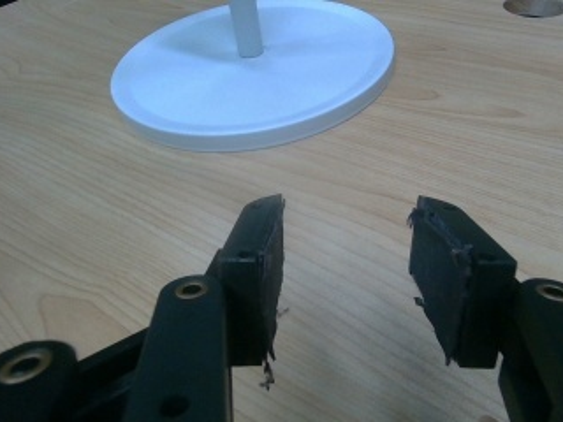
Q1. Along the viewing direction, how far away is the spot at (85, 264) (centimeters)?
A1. It's 18.7 centimeters away.

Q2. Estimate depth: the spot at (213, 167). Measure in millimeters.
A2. It's 221 millimeters away.

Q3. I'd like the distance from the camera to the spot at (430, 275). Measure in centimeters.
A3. 8.7 centimeters.

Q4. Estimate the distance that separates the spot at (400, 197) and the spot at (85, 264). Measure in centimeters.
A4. They're about 15.4 centimeters apart.

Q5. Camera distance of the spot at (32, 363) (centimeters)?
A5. The camera is 5.9 centimeters from the spot at (32, 363).

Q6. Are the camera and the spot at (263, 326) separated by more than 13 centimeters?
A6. No.

